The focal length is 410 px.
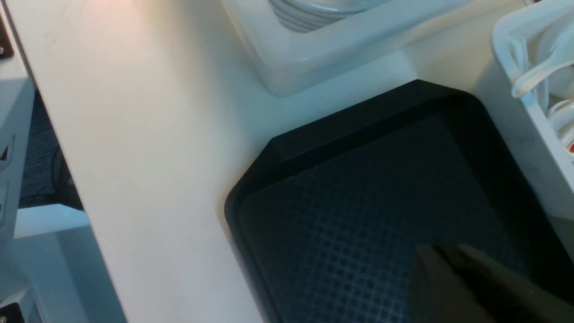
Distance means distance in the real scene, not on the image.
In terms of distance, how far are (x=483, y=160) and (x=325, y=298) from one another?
0.740 feet

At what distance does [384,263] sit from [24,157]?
42.0 cm

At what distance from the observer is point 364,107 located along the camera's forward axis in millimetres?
423

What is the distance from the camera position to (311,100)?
437mm

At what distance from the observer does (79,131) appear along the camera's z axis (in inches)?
15.38

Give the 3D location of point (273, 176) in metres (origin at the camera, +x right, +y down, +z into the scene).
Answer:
(-0.021, 0.008, 0.396)

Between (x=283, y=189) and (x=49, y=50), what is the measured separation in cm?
27.2

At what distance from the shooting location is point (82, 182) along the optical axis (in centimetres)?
37.8

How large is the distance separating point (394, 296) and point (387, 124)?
172 mm

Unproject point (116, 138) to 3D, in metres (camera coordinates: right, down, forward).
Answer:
(-0.172, -0.029, 0.394)

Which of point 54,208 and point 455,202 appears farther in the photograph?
point 54,208

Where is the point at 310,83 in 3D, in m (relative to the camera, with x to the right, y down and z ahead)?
(0.016, -0.090, 0.424)

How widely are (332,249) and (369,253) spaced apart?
37 millimetres

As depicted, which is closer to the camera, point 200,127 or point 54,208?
point 200,127

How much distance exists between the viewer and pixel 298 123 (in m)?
0.428

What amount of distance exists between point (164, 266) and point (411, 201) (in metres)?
0.249

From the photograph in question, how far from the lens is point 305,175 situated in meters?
0.407

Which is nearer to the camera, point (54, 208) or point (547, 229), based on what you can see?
point (547, 229)

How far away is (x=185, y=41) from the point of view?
0.433 metres

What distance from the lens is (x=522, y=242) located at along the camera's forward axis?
0.426 m

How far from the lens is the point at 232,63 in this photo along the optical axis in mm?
435
